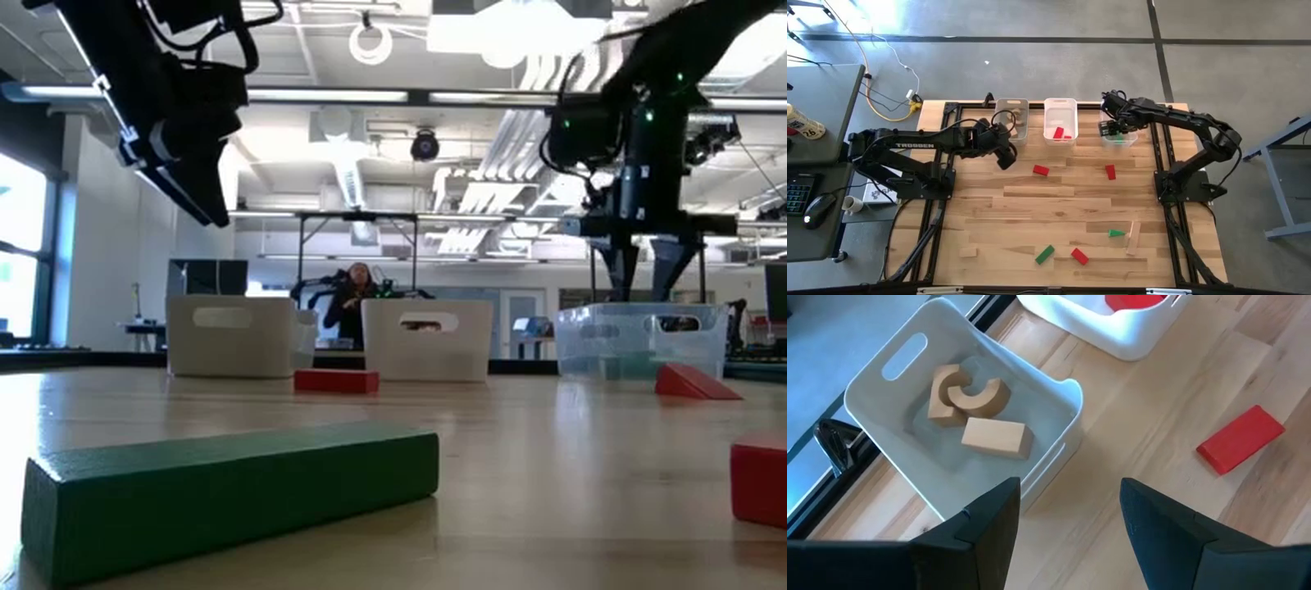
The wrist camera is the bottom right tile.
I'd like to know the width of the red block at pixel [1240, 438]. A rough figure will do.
3 cm
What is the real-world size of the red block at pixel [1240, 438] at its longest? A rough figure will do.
6 cm
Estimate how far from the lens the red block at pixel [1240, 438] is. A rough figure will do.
22 cm
